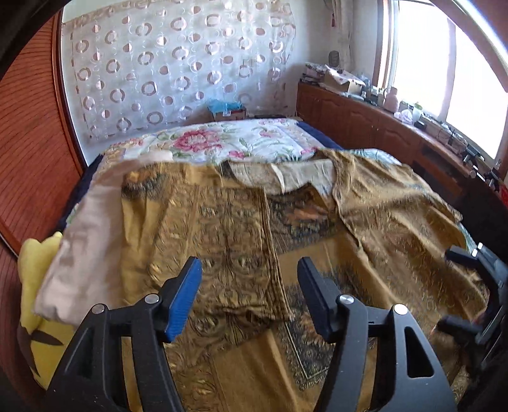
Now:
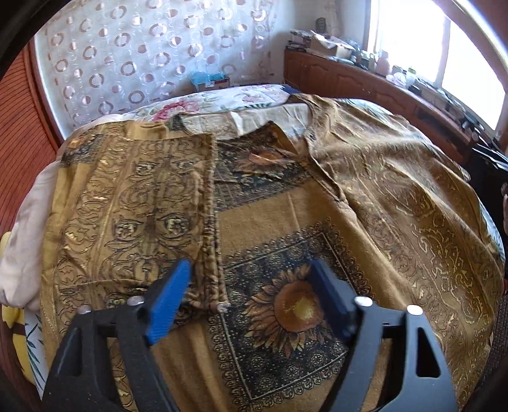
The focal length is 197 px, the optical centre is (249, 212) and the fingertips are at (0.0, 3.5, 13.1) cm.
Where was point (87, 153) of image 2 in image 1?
[154, 192]
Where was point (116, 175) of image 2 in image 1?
[186, 216]
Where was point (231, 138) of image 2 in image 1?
[276, 192]
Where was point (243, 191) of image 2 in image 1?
[293, 240]
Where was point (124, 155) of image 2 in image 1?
[189, 198]
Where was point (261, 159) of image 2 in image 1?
[303, 214]
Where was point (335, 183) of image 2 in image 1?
[355, 235]
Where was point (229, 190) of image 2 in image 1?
[283, 238]
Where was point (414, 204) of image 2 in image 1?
[409, 248]
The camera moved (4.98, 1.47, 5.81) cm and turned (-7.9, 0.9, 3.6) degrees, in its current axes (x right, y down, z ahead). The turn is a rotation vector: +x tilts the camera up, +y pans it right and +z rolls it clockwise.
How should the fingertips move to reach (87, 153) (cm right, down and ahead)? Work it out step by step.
Same point in image 1: (154, 192)
Lens distortion: too large to triangulate
Depth by eye ≈ 14.4 cm
Right of the camera ≈ -16.6 cm
Down from the camera ≈ -6.1 cm
From the fingertips = (right, down, depth) - fingertips = (-16.6, -6.1, 14.4) - (0.0, 3.5, 13.1) = (-16.6, -9.6, 1.3) cm
Between the fingers? no
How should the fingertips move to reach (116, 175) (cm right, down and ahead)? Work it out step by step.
Same point in image 1: (186, 216)
Lens distortion: too large to triangulate
Depth by eye ≈ 14.9 cm
Right of the camera ≈ -12.3 cm
Down from the camera ≈ -3.4 cm
From the fingertips = (right, down, depth) - fingertips = (-12.3, -3.4, 14.9) - (0.0, 3.5, 13.1) = (-12.3, -6.9, 1.8) cm
Between the fingers? no
